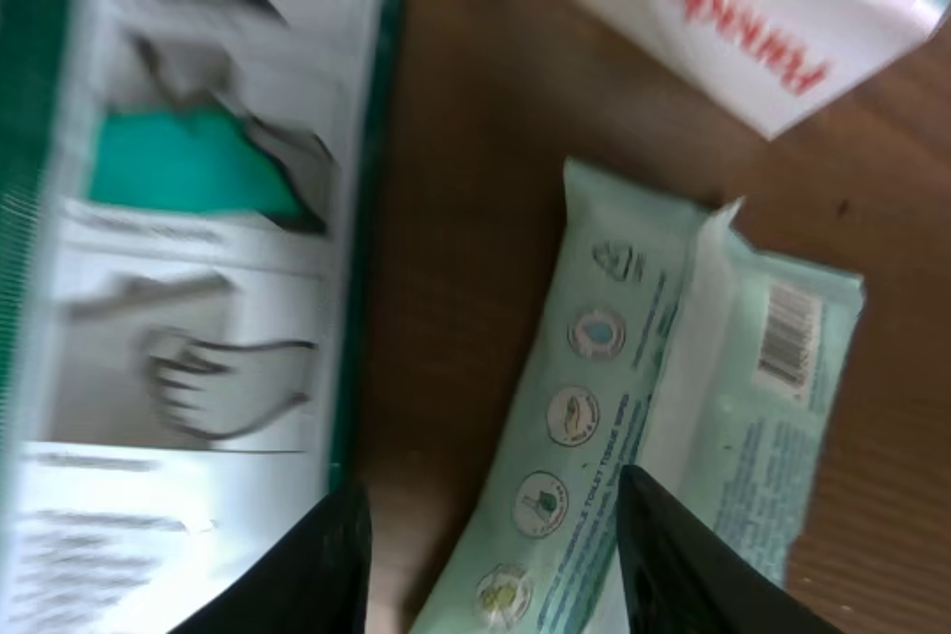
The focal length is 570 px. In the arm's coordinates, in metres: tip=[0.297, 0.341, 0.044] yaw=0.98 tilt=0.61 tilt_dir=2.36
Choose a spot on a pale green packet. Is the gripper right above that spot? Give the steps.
Pale green packet: at (525, 571)
Where the gripper would land: (457, 486)
Gap right in the image ≈ 0.015 m
Gap up in the image ≈ -0.017 m
Image right, in the arm's axes = (cos(yaw), sin(yaw)) = (cos(0.98), sin(0.98)) = (0.557, 0.830)
Image up, in the arm's axes = (-sin(yaw), cos(yaw)) = (-0.830, 0.557)
Move = gap right * image right + gap up * image up = 0.015 * (0.557, 0.830) + (-0.017) * (-0.830, 0.557) = (0.022, 0.003) m
Target = tip + move = (0.297, 0.341) + (0.022, 0.003) = (0.319, 0.344) m
Length of the move = sqrt(0.022^2 + 0.003^2) = 0.022 m
Lined up (within 0.02 m)? 0.022 >= 0.02, so no
